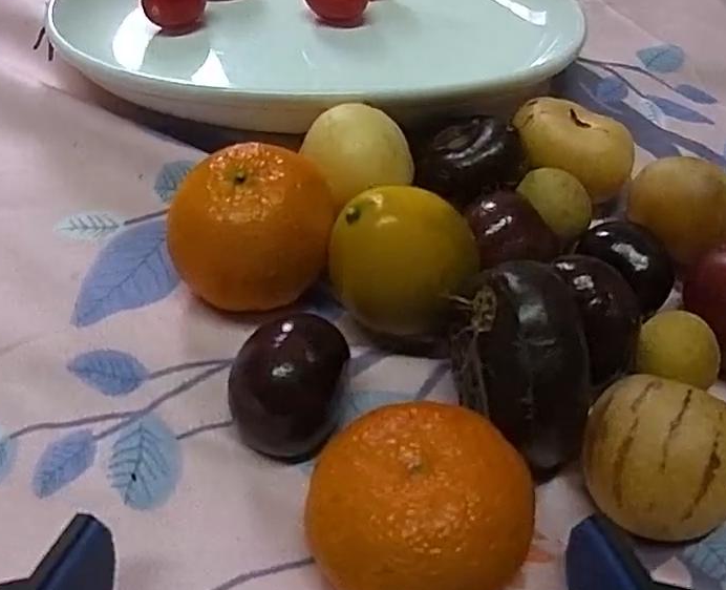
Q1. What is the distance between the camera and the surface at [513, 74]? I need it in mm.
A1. About 220mm from the camera.

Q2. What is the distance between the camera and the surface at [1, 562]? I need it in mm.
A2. About 121mm from the camera.

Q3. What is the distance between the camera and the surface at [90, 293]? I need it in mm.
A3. About 179mm from the camera.

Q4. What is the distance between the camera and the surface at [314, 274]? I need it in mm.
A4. About 171mm from the camera.

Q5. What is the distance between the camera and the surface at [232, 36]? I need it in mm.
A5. About 291mm from the camera.

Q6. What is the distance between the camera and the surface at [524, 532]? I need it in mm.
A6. About 112mm from the camera.

